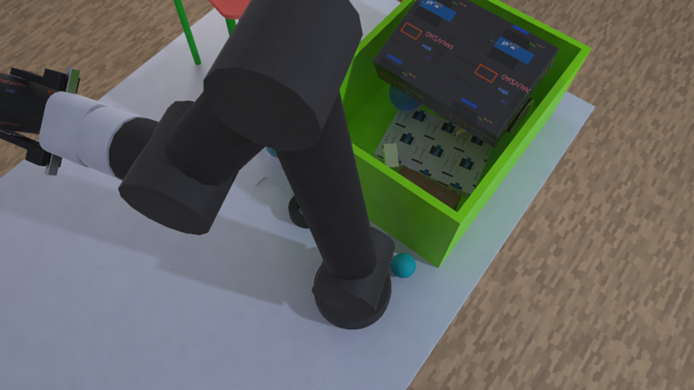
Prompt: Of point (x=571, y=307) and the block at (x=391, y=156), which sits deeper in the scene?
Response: point (x=571, y=307)

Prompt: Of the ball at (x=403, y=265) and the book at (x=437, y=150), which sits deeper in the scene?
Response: book

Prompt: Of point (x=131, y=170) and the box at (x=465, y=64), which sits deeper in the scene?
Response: box at (x=465, y=64)

